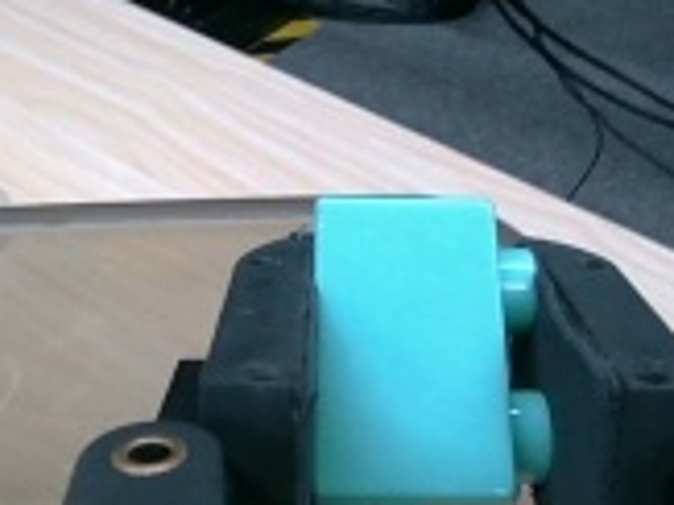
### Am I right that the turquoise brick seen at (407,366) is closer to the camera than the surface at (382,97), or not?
Yes

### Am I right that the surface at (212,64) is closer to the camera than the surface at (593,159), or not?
Yes

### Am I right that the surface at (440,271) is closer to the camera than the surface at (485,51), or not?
Yes

